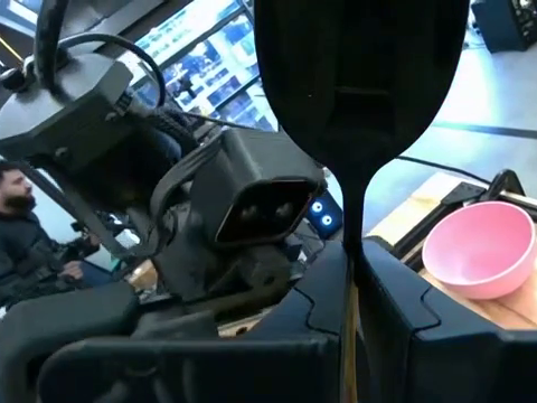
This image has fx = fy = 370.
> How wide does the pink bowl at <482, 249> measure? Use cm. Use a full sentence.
The estimated width of the pink bowl at <482, 249> is 14.9 centimetres.
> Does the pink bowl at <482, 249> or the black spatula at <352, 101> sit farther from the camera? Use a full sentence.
Between the pink bowl at <482, 249> and the black spatula at <352, 101>, the object deeper in the scene is the pink bowl.
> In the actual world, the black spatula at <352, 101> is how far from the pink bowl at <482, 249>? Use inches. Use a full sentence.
The estimated distance from the pink bowl at <482, 249> to the black spatula at <352, 101> is 20.0 inches.
